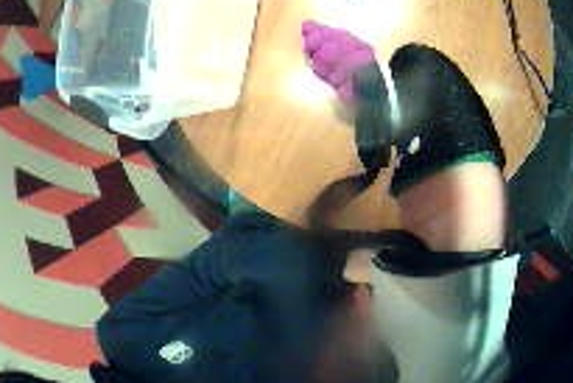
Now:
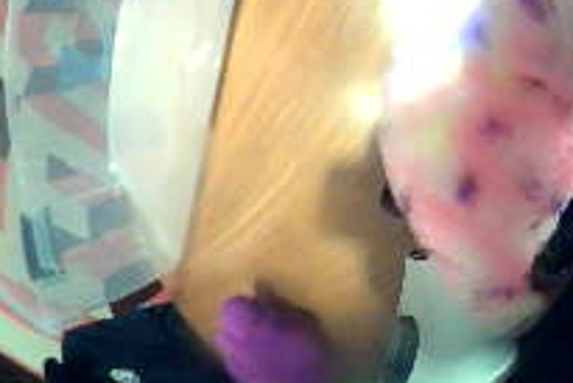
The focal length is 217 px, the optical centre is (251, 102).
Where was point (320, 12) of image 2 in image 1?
out of view
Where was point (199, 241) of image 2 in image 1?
[257, 59]
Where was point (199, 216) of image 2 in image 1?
[256, 39]
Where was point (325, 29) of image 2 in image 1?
out of view
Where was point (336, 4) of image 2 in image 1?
out of view
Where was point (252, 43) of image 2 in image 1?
out of view
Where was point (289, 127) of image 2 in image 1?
out of view
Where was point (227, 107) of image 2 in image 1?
out of view
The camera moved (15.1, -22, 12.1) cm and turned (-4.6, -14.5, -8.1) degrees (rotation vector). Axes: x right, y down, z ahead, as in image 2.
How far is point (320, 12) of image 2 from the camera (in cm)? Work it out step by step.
Match in image 1: out of view, so can't triangulate
Estimated depth ≈ 10.5 cm
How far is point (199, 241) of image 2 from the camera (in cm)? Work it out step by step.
Match in image 1: (257, 59)
Lens distortion: too large to triangulate
Estimated depth ≈ 18.4 cm
